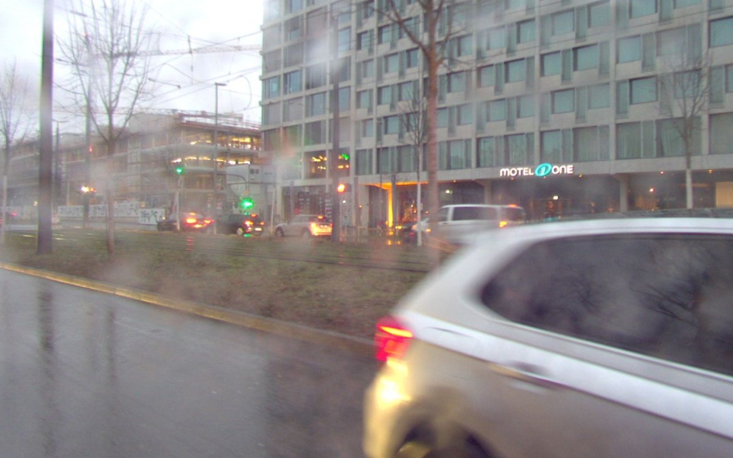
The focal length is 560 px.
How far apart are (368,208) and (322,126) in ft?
37.5

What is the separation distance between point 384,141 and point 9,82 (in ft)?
112

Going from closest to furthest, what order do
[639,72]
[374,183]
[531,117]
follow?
1. [639,72]
2. [531,117]
3. [374,183]

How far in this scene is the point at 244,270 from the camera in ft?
44.2

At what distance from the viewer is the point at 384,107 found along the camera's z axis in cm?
5208

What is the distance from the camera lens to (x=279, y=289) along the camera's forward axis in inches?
388

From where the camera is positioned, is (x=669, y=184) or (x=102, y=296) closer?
(x=102, y=296)

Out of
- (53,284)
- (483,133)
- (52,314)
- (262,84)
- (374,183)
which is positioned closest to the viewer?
(52,314)

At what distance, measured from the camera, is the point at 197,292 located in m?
9.67

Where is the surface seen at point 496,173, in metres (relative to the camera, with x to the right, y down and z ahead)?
(10.19, -4.19, 42.97)

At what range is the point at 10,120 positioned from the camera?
21.5 metres

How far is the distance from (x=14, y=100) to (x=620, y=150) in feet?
110

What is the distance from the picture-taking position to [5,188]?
21532 mm

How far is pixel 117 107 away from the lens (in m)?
14.1

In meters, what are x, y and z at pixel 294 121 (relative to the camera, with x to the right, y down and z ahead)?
(-8.11, -12.16, 65.66)

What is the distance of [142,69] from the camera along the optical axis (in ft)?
47.5

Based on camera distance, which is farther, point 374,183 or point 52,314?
point 374,183

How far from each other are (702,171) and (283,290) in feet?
108

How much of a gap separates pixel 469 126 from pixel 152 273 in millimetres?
36478

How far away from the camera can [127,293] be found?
381 inches

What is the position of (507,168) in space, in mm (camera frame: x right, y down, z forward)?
(10979, -4591, 42692)

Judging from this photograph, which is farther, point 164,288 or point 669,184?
point 669,184

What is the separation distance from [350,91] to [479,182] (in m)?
20.5
